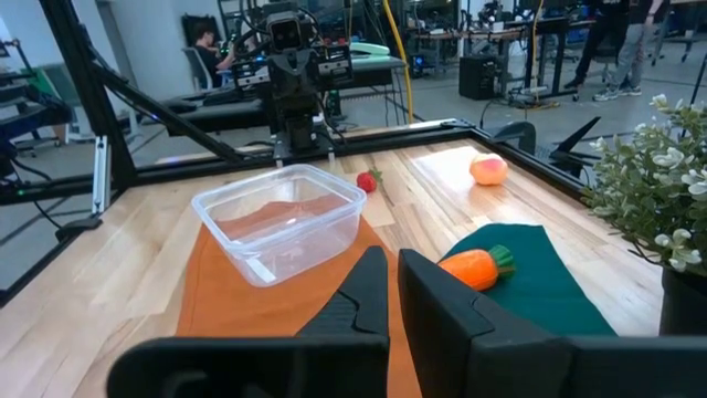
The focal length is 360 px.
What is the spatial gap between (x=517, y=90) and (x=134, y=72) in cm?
481.7

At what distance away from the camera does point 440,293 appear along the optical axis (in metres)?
0.074

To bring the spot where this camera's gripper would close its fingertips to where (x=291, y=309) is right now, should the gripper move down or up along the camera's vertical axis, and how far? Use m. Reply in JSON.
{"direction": "down", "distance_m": 0.085}

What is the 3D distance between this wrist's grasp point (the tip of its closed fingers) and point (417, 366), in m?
0.033

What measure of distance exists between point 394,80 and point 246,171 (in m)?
0.567

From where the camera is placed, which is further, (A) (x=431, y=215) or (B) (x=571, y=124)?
(B) (x=571, y=124)

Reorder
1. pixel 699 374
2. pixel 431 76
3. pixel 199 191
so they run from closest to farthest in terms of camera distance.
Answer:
pixel 699 374 → pixel 199 191 → pixel 431 76

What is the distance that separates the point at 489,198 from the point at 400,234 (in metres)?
0.164

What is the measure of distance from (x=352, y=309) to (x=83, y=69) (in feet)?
2.505

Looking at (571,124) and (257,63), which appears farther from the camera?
(571,124)

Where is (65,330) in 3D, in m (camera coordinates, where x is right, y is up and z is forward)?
(-0.284, -0.127, 0.353)

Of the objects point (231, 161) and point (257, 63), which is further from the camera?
point (231, 161)

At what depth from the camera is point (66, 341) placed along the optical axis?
13.40 inches

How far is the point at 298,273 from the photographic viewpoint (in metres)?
0.397

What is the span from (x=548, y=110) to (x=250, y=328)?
14.339 feet

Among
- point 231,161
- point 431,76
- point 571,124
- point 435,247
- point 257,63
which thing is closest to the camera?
point 435,247

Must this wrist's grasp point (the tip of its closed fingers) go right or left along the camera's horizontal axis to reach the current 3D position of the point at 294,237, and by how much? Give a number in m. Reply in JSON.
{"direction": "left", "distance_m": 0.066}

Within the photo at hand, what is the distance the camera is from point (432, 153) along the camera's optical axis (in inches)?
28.50

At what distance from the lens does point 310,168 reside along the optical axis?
0.502m

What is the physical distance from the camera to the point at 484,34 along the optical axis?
4311 mm

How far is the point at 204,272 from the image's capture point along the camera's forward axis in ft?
1.366

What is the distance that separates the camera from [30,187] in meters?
0.711

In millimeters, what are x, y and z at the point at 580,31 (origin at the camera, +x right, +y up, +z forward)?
(2684, 1988, 4123)

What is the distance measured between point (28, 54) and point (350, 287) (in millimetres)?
4884

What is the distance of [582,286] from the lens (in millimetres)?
344

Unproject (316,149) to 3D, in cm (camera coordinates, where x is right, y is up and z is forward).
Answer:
(-7.0, 11.0, 74.9)

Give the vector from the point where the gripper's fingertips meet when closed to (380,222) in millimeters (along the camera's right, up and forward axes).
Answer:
(31, -9, 383)
